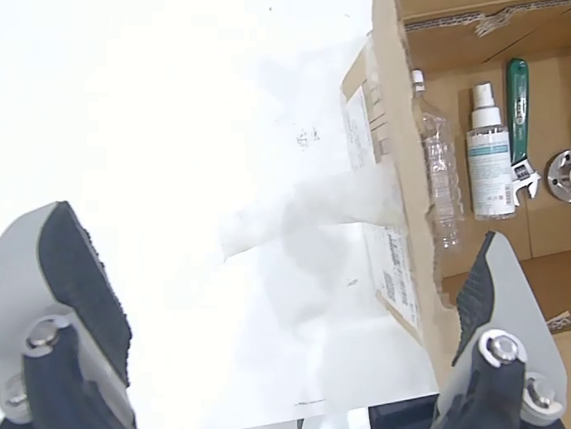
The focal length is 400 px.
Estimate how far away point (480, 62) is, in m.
0.391
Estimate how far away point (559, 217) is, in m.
0.415
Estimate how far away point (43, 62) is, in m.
0.414
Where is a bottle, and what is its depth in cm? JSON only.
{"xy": [486, 141], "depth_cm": 37.2}
